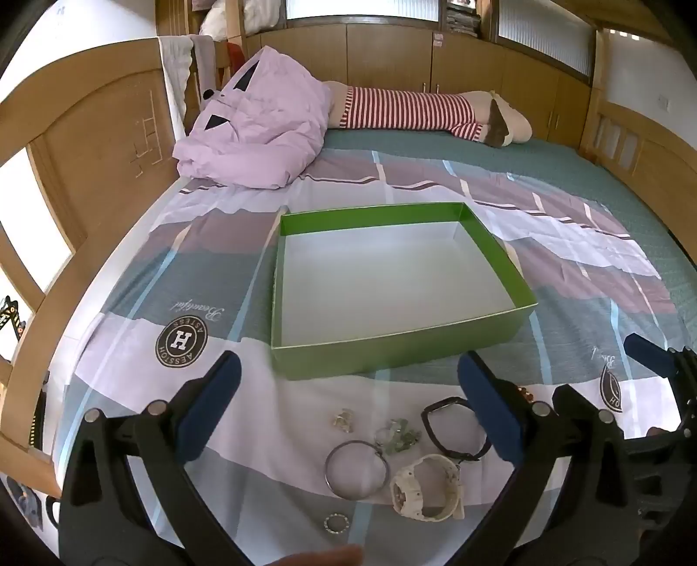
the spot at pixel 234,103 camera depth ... 0.548 metres
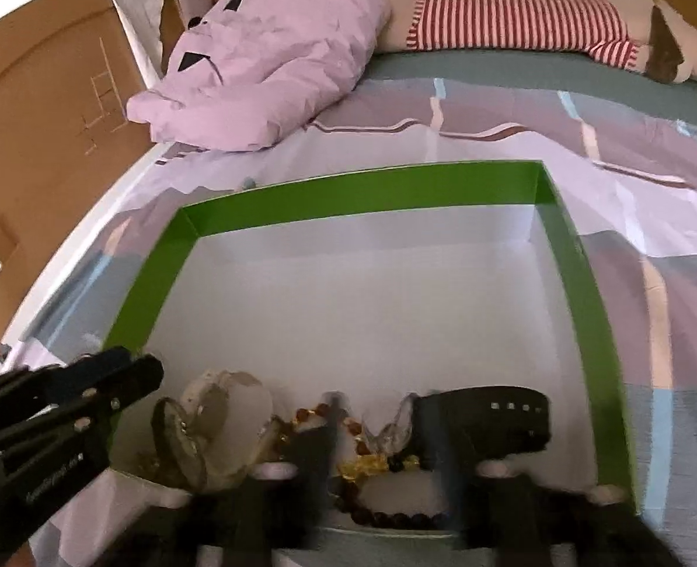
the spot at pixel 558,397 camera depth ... 0.167 metres
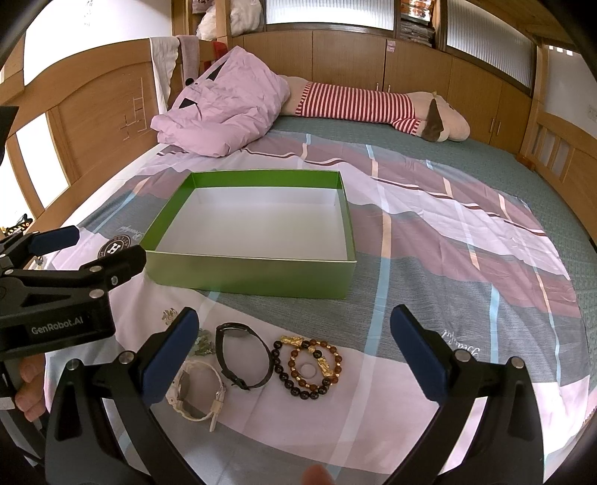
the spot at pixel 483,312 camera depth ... 0.244 metres
